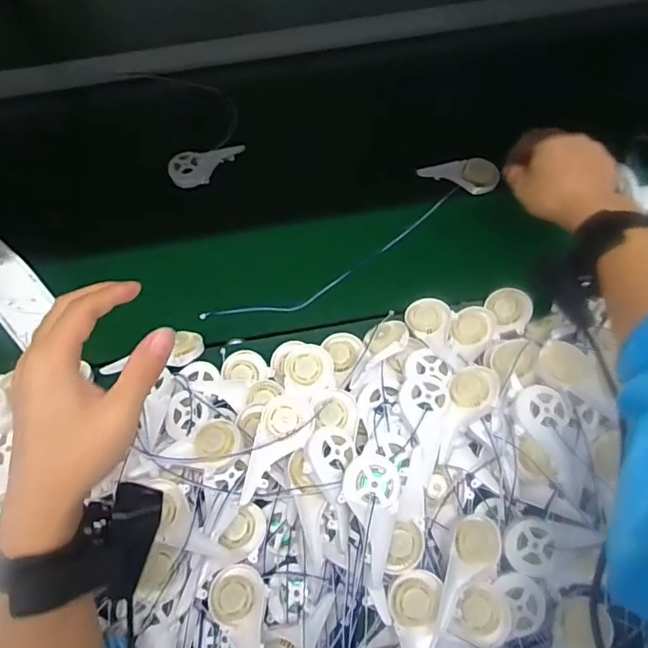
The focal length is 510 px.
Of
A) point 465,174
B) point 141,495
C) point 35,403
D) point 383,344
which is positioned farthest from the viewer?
point 465,174

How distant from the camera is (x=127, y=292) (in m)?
0.336

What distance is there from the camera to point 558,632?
0.393 m

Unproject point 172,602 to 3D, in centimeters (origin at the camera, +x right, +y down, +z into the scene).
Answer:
(-11.6, 21.4, 39.2)

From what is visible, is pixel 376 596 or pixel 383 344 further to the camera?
pixel 383 344

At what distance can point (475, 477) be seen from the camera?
419 millimetres

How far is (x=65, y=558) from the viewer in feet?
0.978

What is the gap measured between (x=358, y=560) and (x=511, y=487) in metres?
0.135

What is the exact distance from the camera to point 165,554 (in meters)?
0.399

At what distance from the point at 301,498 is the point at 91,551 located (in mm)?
156

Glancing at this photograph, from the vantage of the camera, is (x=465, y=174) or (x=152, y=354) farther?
(x=465, y=174)

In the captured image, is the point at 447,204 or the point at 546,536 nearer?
the point at 546,536

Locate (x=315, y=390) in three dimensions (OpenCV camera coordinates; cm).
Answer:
(-0.7, 6.0, 45.5)

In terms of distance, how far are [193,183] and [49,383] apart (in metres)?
0.373

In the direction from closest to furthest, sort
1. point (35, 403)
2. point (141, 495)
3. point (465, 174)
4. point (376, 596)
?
point (35, 403) → point (141, 495) → point (376, 596) → point (465, 174)

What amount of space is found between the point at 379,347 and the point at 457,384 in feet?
0.253

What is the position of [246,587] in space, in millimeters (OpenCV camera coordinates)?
(-61, 208, 402)

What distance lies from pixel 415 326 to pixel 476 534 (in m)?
0.193

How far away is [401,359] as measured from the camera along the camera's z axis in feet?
1.560

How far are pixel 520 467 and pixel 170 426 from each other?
0.303 m

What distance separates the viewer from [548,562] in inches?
15.50

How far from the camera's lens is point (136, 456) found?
432 millimetres

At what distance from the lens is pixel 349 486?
388 mm
